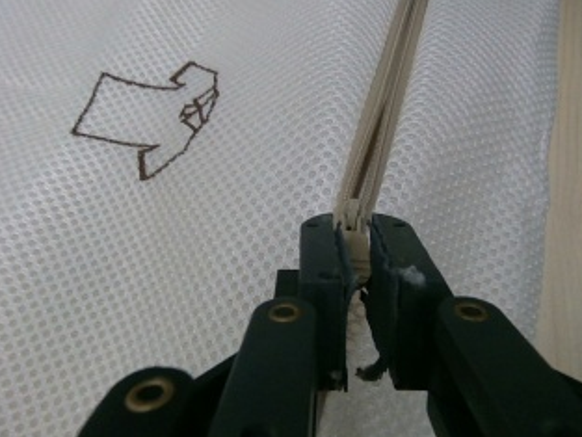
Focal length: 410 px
- Could you estimate how far the beige zip seen at [382, 116] is from the camera? Use m.
- roughly 0.155 m
- Is the spot at [49, 162] at a shallower depth than the spot at [367, 339]? Answer yes or no.
- no
- How far does the camera sit from the spot at [488, 54]? Use m.
- roughly 0.172 m
